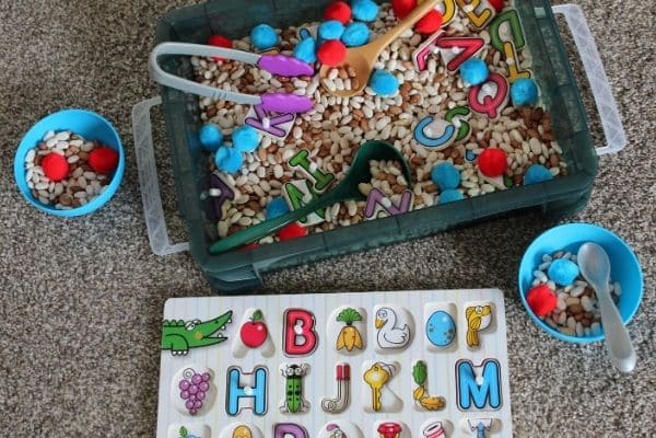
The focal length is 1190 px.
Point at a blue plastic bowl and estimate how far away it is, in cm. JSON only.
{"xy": [572, 244], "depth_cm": 131.2}
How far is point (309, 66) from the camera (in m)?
1.373
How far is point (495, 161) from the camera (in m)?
1.312
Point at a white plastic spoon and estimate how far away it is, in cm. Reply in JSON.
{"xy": [607, 308], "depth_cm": 125.1}
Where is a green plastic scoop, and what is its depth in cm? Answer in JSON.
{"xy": [326, 198], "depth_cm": 131.5}
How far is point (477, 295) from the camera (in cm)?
131.3
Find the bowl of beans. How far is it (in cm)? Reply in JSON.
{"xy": [570, 288], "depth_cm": 129.4}
